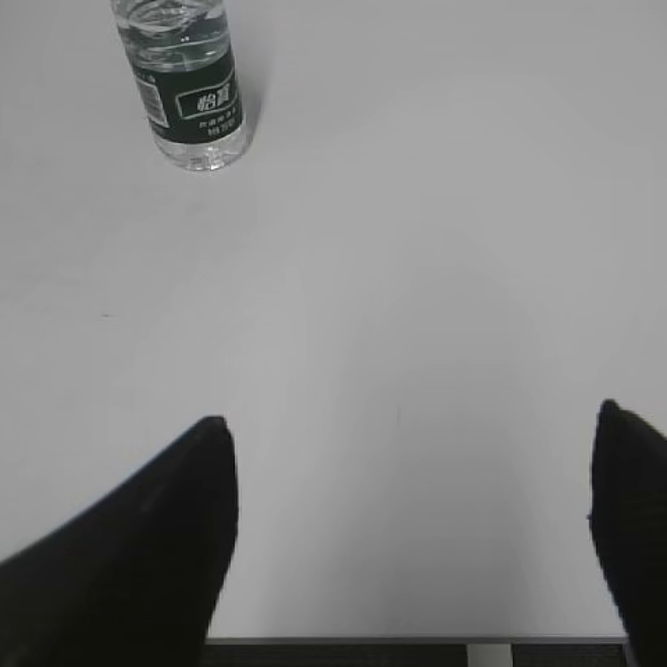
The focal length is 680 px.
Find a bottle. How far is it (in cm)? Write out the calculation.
Location: (177, 42)
Endpoints: (139, 89), (234, 71)
Size in pixels = √((234 - 139)² + (89 - 71)²) = 97 px
True size ≈ 5.6 cm
Distance from the camera = focal length · true size / size in pixels = 680 · 5.6 / 97 = 39.3 cm
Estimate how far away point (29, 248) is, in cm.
40.3
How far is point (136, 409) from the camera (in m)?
0.349
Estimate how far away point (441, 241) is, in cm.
43.2
